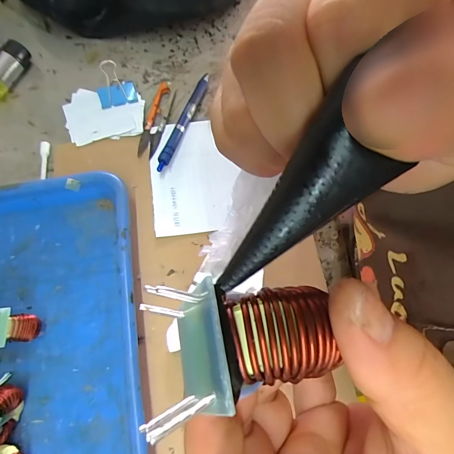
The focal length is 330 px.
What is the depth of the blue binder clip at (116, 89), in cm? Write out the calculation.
Edge pixels: (107, 59), (121, 105)
Actual size across the view ≈ 5.4 cm
Size in the image = √((121 − 107)² + (105 − 59)²) = 48 px
Distance from the camera = focal length × actual size / size in the image = 330 × 5.4 / 48 = 37.1 cm
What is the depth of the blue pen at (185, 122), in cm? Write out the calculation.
Edge pixels: (209, 75), (157, 171)
Actual size across the view ≈ 11.9 cm
Size in the image = √((209 − 157)² + (171 − 75)²) = 109 px
Distance from the camera = focal length × actual size / size in the image = 330 × 11.9 / 109 = 36.0 cm
